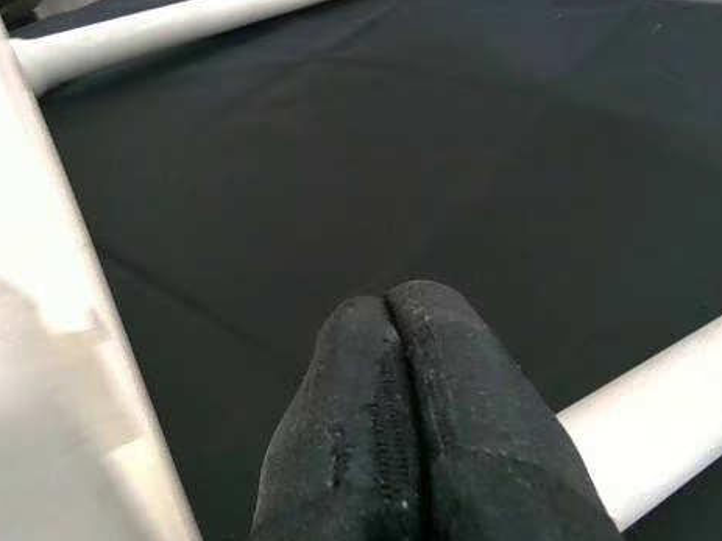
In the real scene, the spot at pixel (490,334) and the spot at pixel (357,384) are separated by 21 mm, point to point.
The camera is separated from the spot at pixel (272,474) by 63 mm.
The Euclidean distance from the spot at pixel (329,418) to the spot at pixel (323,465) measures 5 mm.
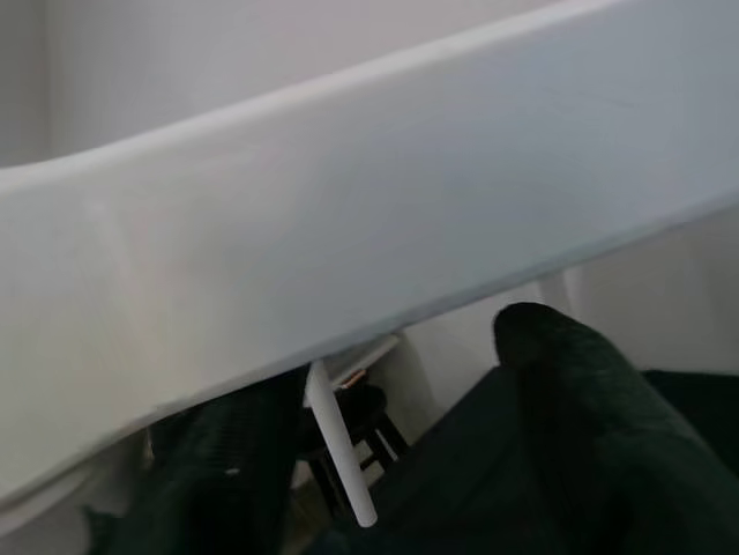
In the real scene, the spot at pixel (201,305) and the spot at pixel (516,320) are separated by 50 mm, point to point.
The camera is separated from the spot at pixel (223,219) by 64 mm.
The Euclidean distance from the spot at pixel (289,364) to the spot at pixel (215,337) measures 11 mm.
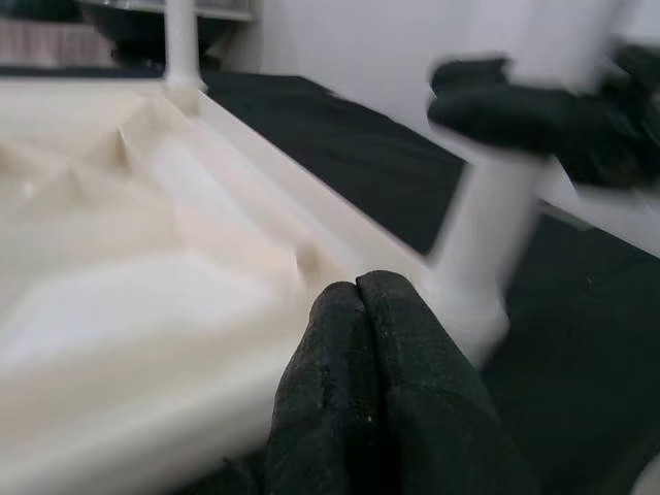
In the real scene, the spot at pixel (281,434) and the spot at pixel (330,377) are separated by 11 mm, point to point.
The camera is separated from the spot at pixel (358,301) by 82 mm.
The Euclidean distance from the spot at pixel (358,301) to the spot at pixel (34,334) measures 180 mm.
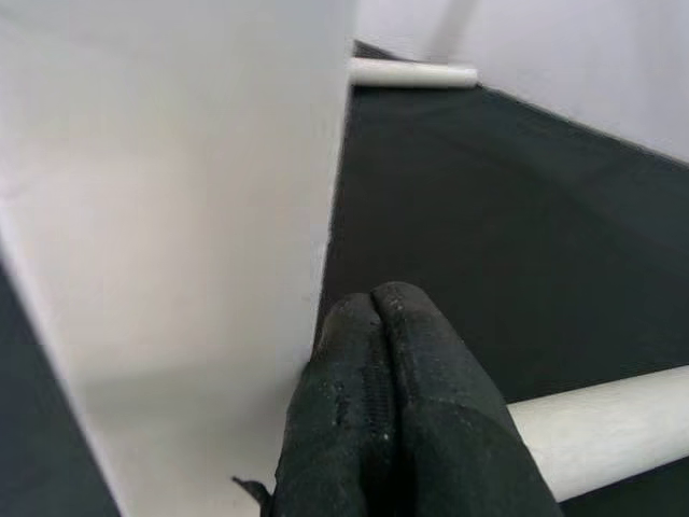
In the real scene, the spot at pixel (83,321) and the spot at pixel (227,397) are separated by 26 mm, point to point.
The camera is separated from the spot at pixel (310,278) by 73 mm.
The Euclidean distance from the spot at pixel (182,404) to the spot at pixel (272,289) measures 26 mm.
